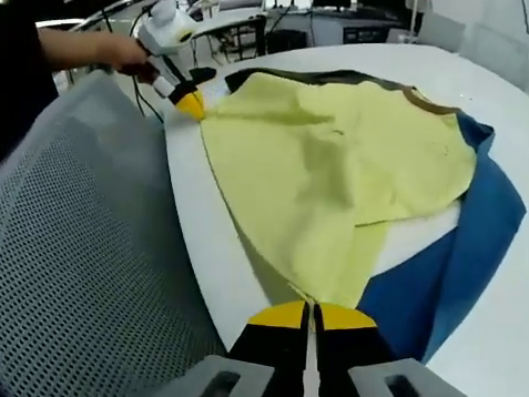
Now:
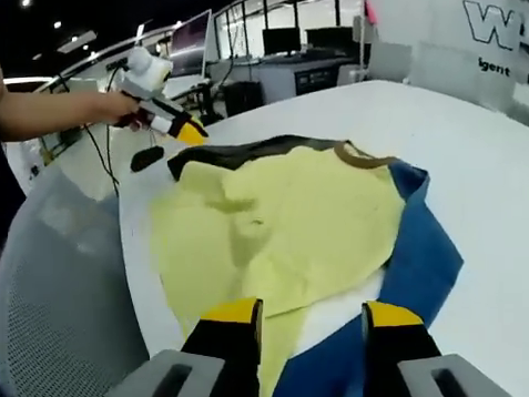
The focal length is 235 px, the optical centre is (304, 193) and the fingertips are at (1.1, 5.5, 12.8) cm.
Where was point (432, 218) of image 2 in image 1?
[498, 168]
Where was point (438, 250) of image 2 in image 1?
[506, 196]
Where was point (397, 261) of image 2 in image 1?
[471, 197]
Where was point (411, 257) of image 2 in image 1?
[484, 197]
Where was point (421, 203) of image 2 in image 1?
[486, 154]
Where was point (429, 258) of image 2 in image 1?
[499, 202]
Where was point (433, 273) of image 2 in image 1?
[501, 215]
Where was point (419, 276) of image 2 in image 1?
[490, 215]
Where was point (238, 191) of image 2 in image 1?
[313, 104]
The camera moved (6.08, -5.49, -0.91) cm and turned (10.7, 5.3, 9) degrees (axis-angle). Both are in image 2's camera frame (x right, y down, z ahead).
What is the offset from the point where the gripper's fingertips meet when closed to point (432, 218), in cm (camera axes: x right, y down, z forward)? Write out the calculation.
Match in image 1: (498, 168)
Lens distortion: too large to triangulate
Depth by eye ≈ 25.5 cm
Right of the camera ≈ 15.6 cm
Down from the camera ≈ 2.9 cm
From the fingertips = (right, down, depth) - fingertips = (15.6, 2.9, 25.5) - (1.1, 5.5, 12.8) = (14.5, -2.6, 12.7) cm
Between the fingers? no
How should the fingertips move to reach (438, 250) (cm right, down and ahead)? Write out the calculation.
Match in image 1: (506, 196)
Lens distortion: too large to triangulate
Depth by eye ≈ 21.8 cm
Right of the camera ≈ 14.4 cm
Down from the camera ≈ 6.0 cm
From the fingertips = (right, down, depth) - fingertips = (14.4, 6.0, 21.8) - (1.1, 5.5, 12.8) = (13.3, 0.5, 9.0) cm
Between the fingers? no
